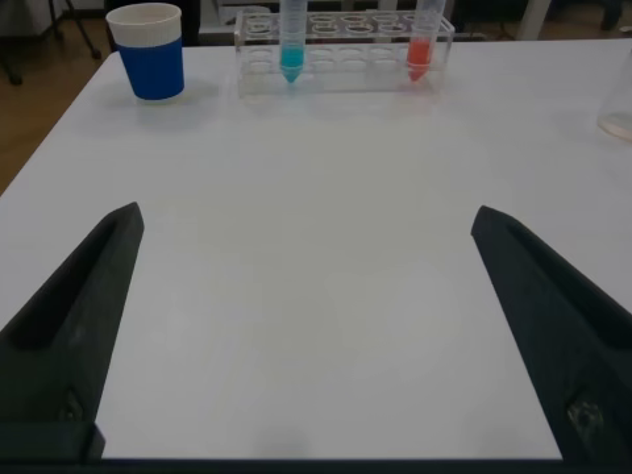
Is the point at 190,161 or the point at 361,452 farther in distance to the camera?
the point at 190,161

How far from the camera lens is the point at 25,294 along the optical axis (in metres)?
0.273

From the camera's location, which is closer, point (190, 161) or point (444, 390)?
point (444, 390)

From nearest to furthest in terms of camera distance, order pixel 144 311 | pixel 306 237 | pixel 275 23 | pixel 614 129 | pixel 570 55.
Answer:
pixel 144 311 → pixel 306 237 → pixel 614 129 → pixel 275 23 → pixel 570 55

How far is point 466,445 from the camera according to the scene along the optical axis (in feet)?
0.734

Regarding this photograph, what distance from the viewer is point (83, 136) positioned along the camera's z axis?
16.48 inches

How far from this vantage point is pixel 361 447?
0.719 ft

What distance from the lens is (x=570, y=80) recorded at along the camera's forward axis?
0.557 m

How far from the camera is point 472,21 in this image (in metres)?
3.031

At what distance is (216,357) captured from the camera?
9.82 inches

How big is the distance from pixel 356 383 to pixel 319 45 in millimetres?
515

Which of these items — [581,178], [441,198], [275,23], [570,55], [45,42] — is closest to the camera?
[441,198]

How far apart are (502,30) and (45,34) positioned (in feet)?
9.949

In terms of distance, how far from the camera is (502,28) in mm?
2934

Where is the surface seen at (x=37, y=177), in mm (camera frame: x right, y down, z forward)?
(-256, -55, 366)

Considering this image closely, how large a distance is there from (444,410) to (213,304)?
150 mm

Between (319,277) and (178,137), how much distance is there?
0.229 metres

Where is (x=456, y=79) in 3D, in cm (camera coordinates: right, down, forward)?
(17.4, -19.7, 54.8)

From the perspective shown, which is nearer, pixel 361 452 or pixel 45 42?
pixel 361 452

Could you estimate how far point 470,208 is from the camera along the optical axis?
14.26 inches

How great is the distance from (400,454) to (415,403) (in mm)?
29

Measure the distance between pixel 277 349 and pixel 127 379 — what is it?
0.089m

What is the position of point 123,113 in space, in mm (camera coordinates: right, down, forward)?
(-216, -138, 456)
